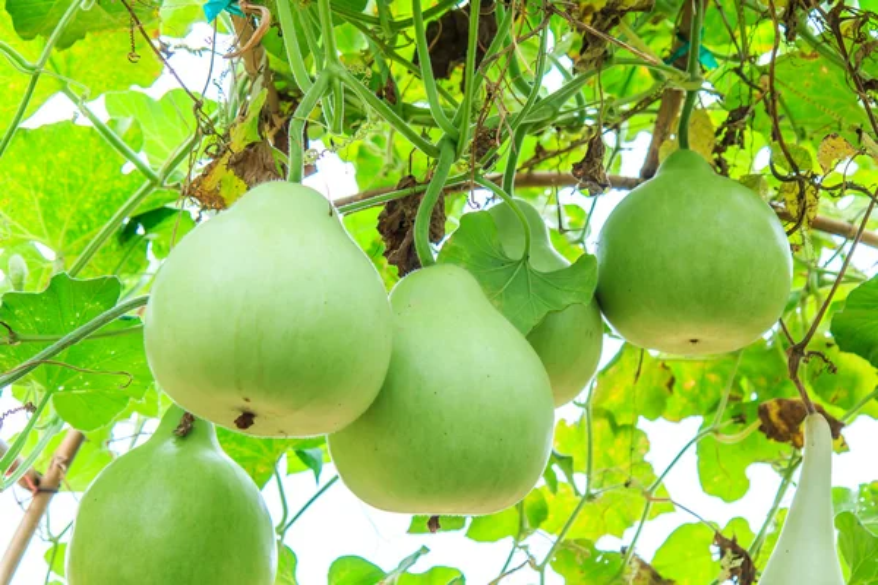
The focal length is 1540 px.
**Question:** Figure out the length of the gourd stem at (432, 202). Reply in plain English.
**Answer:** Estimated 0.11 meters.

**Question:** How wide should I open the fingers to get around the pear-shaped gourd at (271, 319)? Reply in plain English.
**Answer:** Around 0.17 meters across.

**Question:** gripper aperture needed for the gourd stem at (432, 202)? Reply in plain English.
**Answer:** 0.01 meters, roughly.

